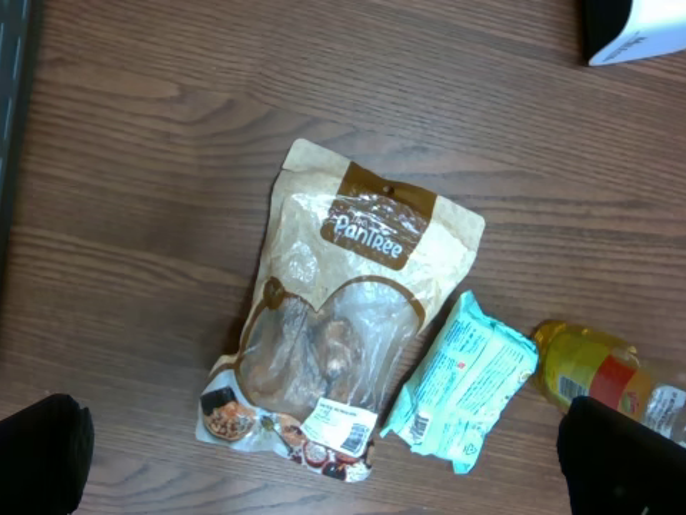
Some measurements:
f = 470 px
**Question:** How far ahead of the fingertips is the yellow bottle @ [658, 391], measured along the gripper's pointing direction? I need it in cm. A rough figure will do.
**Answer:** 12 centimeters

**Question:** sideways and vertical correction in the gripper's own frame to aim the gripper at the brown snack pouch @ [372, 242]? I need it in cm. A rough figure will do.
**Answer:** right 5 centimeters; down 7 centimeters

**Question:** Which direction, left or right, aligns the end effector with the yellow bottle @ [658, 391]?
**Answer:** right

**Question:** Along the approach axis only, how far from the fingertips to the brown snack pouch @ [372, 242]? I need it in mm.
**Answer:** 236 millimeters

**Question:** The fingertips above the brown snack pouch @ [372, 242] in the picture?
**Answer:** no

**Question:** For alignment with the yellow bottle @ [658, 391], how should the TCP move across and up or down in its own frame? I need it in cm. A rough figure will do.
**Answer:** right 19 centimeters; down 10 centimeters

